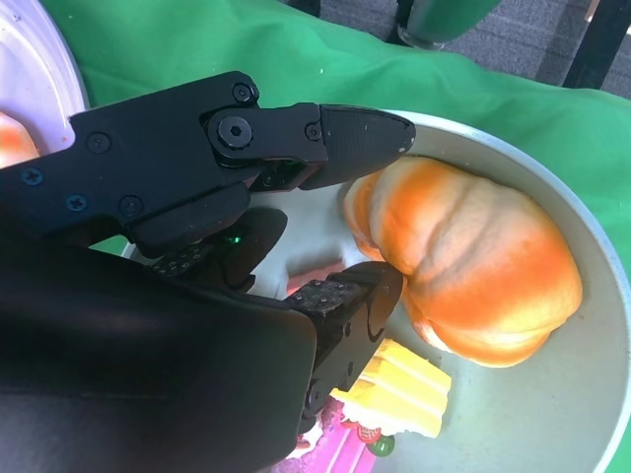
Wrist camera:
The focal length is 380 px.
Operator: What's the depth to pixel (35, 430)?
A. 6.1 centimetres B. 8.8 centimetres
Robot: A
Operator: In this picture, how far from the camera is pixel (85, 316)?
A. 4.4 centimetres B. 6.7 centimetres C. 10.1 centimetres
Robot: B
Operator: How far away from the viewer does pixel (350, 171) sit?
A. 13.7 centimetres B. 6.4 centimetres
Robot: A
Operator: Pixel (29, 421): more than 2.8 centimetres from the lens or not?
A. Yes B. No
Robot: A
